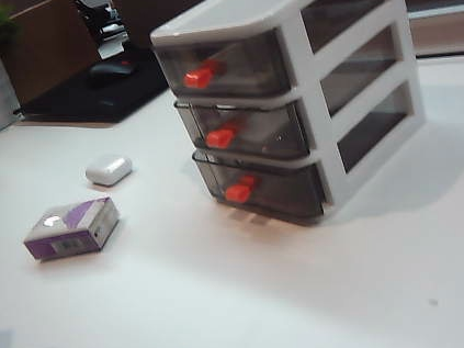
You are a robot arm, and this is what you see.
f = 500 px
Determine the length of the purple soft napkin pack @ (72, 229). roughly 9.1 centimeters
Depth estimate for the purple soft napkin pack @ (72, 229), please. roughly 45.9 centimeters
